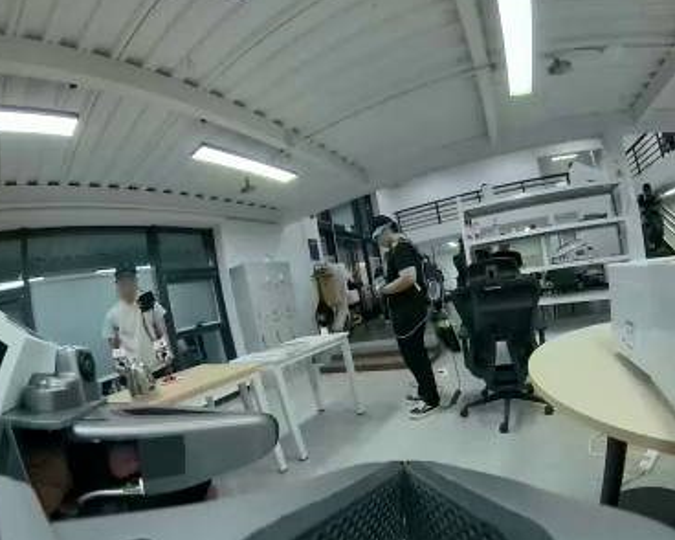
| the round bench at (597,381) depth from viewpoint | 15.8 inches |
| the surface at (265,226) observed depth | 196.1 inches |
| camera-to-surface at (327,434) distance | 77.1 inches |
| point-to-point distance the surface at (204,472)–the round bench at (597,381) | 27.5 inches |
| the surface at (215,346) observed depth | 163.7 inches |
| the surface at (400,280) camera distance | 80.1 inches |
